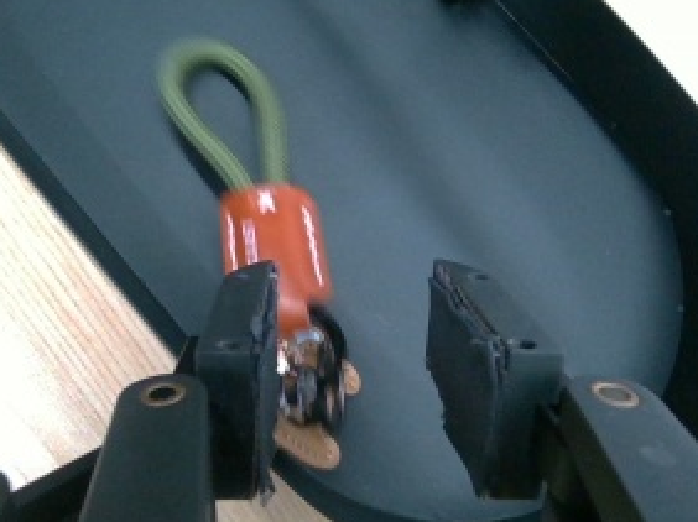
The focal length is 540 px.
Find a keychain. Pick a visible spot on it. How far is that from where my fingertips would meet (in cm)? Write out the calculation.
Where the fingertips would meet: at (351, 305), depth ≈ 11.2 cm
Keychain: at (271, 218), depth ≈ 15.5 cm
Forward = object depth - fingertip depth = 15.5 - 11.2 = 4.3 cm
Right of the fingertips ≈ -2.0 cm
Down from the fingertips ≈ -2.2 cm
Distance = √(forward² + right² + down²) = √(4.3² + (-2.0)² + (-2.2)²) = 5.2 cm
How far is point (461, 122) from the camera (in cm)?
17.5
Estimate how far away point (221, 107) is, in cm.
17.5
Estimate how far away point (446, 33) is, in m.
0.179
